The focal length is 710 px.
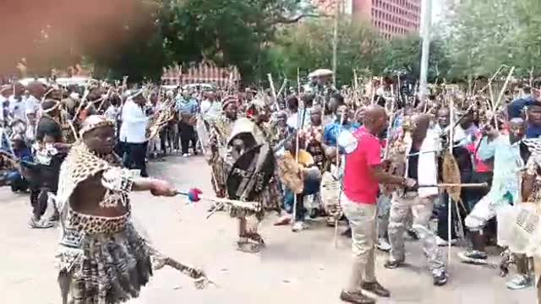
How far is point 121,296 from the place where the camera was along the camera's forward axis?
4.33m

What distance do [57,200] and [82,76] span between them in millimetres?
34255

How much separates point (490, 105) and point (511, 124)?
2.55 metres

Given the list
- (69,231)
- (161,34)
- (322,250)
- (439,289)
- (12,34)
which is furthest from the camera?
(161,34)

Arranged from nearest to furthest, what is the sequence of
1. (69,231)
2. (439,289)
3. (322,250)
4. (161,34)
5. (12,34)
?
(69,231) < (439,289) < (322,250) < (12,34) < (161,34)

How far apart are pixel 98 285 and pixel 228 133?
164 inches

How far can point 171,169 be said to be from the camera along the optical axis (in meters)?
14.0

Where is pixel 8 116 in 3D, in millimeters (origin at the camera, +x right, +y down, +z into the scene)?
(-4210, -565, 11438)

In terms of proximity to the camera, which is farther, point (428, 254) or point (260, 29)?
point (260, 29)

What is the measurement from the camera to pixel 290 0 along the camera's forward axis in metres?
32.2

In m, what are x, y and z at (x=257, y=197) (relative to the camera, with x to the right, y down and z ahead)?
(-0.14, 0.48, 7.51)

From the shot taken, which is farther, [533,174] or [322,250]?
[322,250]

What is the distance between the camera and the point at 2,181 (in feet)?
34.6

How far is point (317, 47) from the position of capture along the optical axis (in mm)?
40062

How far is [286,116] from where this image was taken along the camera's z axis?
934 cm

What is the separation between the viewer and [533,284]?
245 inches

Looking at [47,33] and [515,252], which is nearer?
[515,252]

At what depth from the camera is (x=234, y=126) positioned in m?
7.71

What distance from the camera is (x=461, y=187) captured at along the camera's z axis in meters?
6.74

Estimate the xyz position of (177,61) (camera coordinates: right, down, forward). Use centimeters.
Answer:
(-368, -358, 2797)

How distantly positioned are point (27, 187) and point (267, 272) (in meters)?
5.64

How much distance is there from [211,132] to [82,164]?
13.7 ft

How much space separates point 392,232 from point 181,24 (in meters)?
20.9
